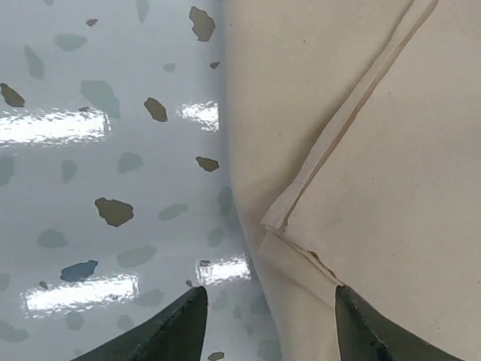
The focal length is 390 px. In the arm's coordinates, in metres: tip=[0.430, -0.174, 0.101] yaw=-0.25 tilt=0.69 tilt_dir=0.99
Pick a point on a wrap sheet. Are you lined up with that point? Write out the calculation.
Wrap sheet: at (446, 195)
Spot straight below the gripper: (253, 261)
Offset right in the picture ~ 0.105 m
Offset up in the picture ~ 0.029 m
Picture right, in the arm's axes = (cos(yaw), sin(yaw)) = (cos(-0.25), sin(-0.25)) = (0.969, -0.247)
Picture up, in the arm's axes = (-sin(yaw), cos(yaw)) = (0.247, 0.969)
Move = offset right * picture right + offset up * picture up = 0.105 * (0.969, -0.247) + 0.029 * (0.247, 0.969) = (0.109, 0.002) m
Target = tip + move = (0.430, -0.174) + (0.109, 0.002) = (0.539, -0.172) m
Length of the move = sqrt(0.109**2 + 0.002**2) = 0.109 m
Lined up (within 0.02 m)? 0.109 >= 0.02, so no
